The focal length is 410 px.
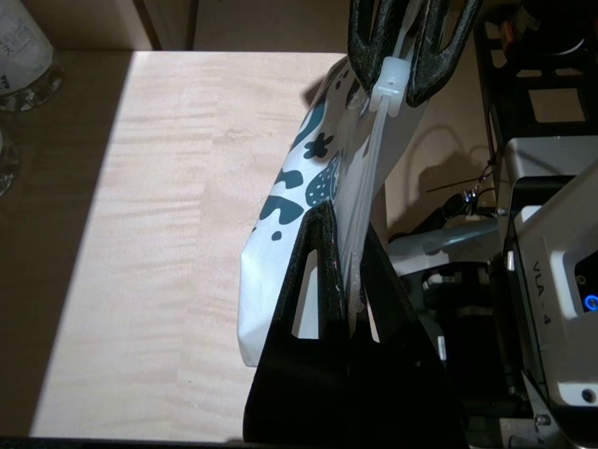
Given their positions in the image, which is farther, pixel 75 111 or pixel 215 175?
pixel 75 111

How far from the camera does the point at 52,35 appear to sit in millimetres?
327

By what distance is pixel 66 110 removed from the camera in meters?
0.313

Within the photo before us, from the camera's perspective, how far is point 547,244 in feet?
1.207

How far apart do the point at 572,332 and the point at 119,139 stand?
0.390m

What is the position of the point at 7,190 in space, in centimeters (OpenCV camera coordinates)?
(-20.6, -2.4, 28.5)

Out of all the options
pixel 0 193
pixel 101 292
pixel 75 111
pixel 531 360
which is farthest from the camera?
pixel 531 360

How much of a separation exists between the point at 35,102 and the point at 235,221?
0.188 m

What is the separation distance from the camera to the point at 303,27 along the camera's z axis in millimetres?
1452

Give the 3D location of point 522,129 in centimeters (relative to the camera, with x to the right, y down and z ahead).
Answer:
(25.7, -10.9, 46.3)

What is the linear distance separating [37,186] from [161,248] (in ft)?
0.349

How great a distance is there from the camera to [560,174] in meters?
0.428

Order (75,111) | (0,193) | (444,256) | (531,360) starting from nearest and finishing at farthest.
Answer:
(0,193) < (75,111) < (531,360) < (444,256)

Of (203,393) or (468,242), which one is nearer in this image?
(203,393)

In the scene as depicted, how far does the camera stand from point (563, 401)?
1.139 feet

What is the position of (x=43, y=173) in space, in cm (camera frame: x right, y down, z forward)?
(-18.3, -3.6, 29.0)

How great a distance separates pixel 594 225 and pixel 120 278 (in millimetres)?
345

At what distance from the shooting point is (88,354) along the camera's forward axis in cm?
23.7

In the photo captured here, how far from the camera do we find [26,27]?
0.908 feet

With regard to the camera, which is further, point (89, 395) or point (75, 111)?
point (75, 111)

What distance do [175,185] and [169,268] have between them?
6.1 centimetres

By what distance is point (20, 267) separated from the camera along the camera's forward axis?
0.261 m

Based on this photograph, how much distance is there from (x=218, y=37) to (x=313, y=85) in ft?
4.183
